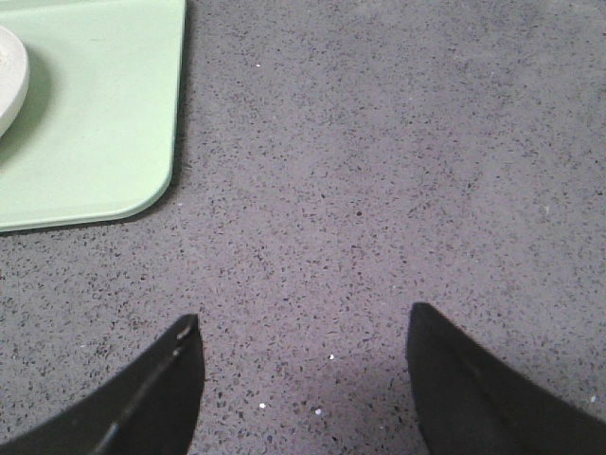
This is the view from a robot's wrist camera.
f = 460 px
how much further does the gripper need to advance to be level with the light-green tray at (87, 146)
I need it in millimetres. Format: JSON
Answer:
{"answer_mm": 238}
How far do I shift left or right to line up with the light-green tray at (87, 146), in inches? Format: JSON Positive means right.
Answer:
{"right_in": -6.3}
